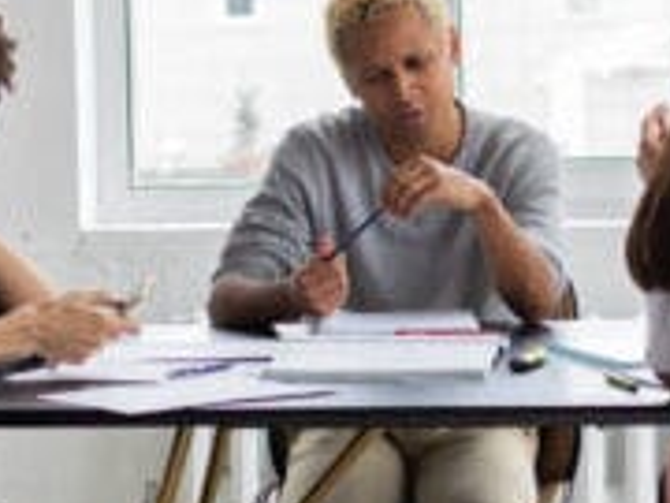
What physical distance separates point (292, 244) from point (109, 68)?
1457mm

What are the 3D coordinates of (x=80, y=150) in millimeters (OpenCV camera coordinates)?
(-435, -171, 5577)

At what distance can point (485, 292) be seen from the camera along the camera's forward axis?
4.29m

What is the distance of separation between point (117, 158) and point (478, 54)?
2.17 feet

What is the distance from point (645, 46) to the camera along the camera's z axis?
5.58 meters

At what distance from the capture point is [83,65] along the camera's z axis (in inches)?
220

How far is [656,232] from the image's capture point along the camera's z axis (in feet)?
10.6

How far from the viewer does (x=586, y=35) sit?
5.59 meters

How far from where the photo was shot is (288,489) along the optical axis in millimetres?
4193

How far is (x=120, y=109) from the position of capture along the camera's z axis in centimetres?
571

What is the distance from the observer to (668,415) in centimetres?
327

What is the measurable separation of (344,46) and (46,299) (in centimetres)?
88

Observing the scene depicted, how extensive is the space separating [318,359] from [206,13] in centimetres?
219

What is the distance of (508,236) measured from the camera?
13.4 feet

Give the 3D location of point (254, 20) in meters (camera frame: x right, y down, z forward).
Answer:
(-0.14, -0.40, 5.67)

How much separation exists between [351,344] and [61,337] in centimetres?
37

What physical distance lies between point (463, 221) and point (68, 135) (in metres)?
1.41

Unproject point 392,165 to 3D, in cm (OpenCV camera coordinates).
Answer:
(8, -12, 437)
